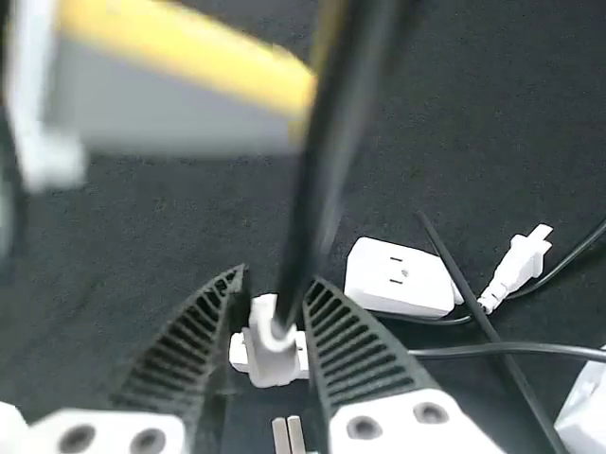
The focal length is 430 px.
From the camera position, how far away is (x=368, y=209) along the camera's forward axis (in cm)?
25.1

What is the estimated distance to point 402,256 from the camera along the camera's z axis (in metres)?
0.209

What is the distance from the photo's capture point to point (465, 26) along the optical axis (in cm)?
34.3

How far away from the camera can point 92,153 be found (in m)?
0.306

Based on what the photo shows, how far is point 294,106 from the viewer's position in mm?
94

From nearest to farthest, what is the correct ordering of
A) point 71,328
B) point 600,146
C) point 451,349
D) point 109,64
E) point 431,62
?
point 109,64, point 451,349, point 71,328, point 600,146, point 431,62

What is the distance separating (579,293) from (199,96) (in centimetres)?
20.8

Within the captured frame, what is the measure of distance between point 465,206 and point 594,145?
0.306ft

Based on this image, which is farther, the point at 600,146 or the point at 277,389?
the point at 600,146

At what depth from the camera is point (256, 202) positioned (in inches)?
10.37

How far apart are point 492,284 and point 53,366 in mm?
221

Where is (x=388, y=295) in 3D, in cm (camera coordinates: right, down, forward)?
(4.1, 3.4, 19.4)

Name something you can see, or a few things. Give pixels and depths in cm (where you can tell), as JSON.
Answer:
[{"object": "loose plug", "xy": [518, 265], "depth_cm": 20.3}, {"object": "small white outlet block", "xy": [244, 356]}, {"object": "white two-prong plug", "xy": [269, 342], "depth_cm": 11.3}]

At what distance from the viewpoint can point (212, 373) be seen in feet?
0.286

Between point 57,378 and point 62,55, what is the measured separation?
191mm

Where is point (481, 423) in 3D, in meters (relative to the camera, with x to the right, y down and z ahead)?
(0.078, 0.086, 0.183)

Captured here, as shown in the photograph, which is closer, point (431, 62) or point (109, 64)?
point (109, 64)

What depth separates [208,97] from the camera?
89mm
